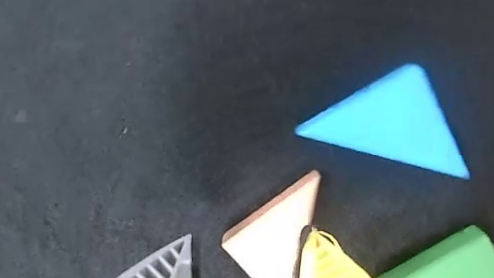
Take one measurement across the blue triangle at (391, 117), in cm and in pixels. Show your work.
True span ≈ 2.4 cm
Edges: (381, 156), (405, 65)
Span in the image = √((405 - 381)² + (156 - 65)²) = 94 px
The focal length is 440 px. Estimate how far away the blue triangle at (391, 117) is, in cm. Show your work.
Distance = focal length · true span / span in the image = 440 · 2.4 / 94 = 11.2 cm
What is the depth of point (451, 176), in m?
0.12
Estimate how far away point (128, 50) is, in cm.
11.7
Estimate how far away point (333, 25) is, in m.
0.11
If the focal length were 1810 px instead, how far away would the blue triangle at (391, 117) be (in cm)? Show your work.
Distance = focal length · true span / span in the image = 1810 · 2.4 / 94 = 46.2 cm
